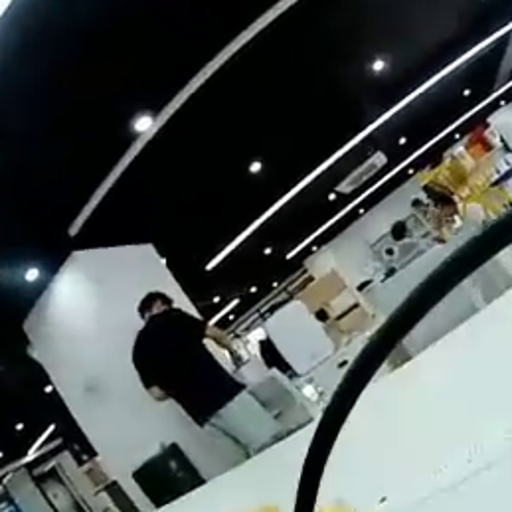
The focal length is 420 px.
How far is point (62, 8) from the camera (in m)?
1.488
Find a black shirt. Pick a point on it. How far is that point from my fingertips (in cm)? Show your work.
Where the fingertips would meet: pixel (333, 480), depth ≈ 12.8 cm
Black shirt: pixel (176, 362), depth ≈ 232.0 cm
Ahead = object depth - fingertip depth = 232.0 - 12.8 = 219.2 cm
Right of the fingertips ≈ -70.9 cm
Down from the fingertips ≈ 24.6 cm
Distance = sqrt(ahead^2 + right^2 + down^2) = sqrt(219.2^2 + (-70.9)^2 + 24.6^2) = 231.7 cm
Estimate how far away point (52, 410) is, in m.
3.154
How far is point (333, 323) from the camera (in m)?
3.144
